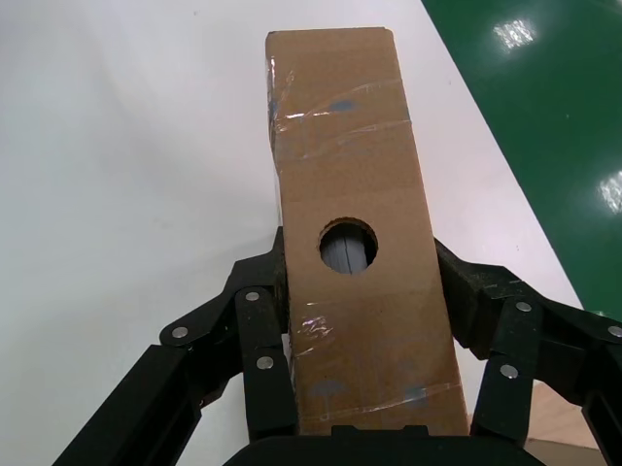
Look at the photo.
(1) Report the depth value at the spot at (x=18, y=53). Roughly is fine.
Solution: 41 centimeters
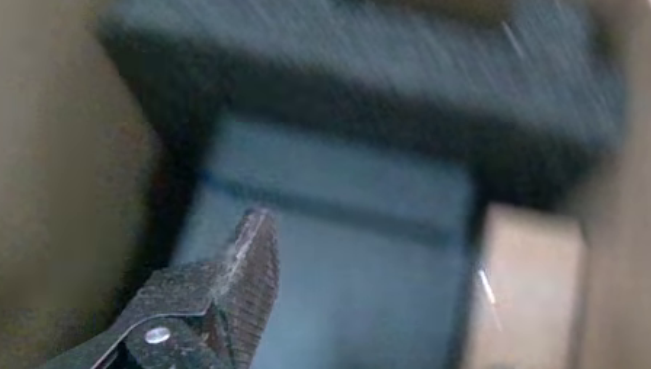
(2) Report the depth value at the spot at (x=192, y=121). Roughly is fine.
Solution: 42 centimeters
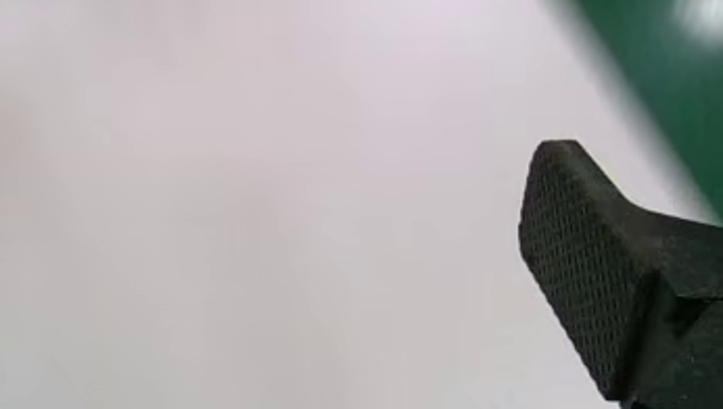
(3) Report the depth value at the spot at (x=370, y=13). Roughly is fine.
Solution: 54 centimeters
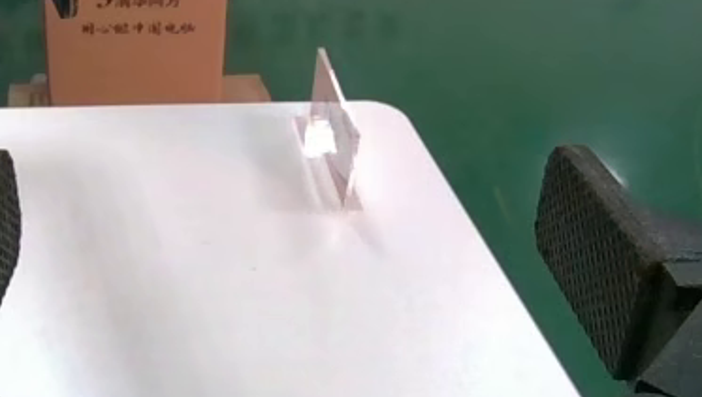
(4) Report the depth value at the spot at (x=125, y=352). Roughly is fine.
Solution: 67 centimeters
